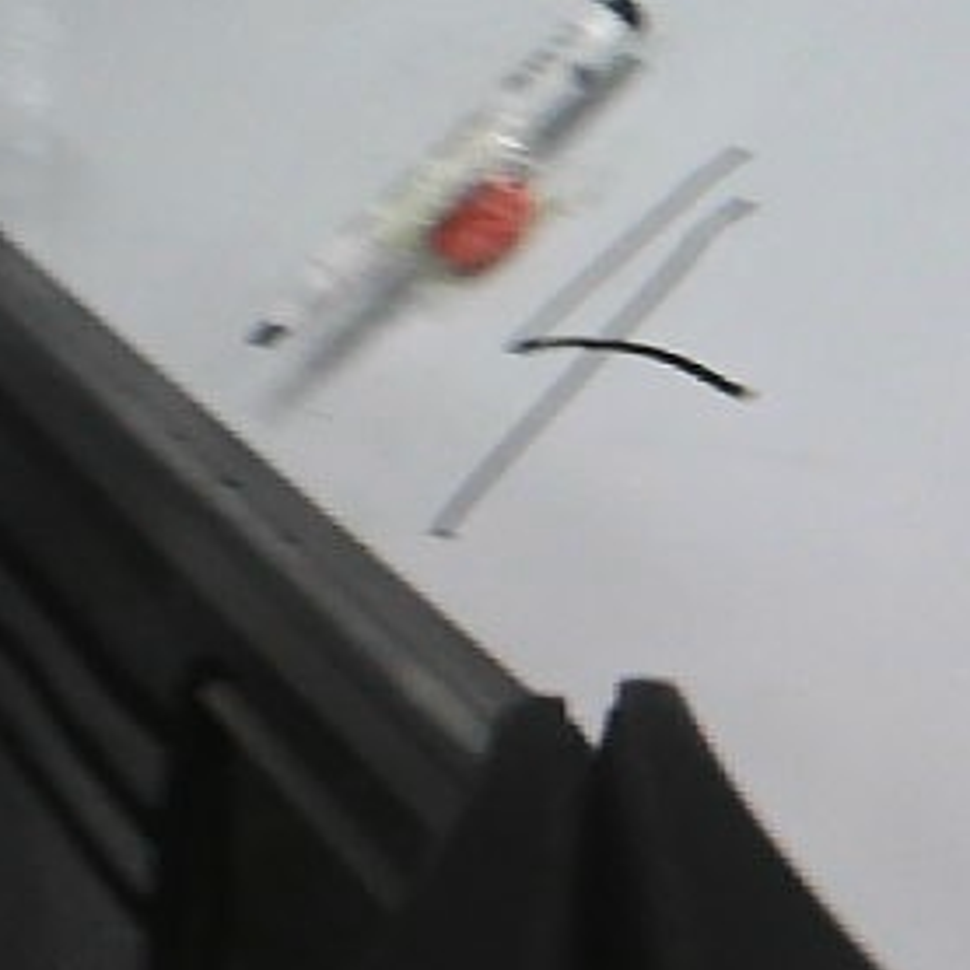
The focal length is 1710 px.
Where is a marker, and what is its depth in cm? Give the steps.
Location: (541, 99)
Endpoints: (307, 325), (639, 8)
Size in pixels = sqrt((639 - 307)^2 + (325 - 8)^2) = 459 px
True size: about 12.0 cm
Distance = focal length * true size / size in pixels = 1710 * 12.0 / 459 = 44.7 cm
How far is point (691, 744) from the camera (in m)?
0.101
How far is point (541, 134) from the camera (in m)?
0.458
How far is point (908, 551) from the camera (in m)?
0.333
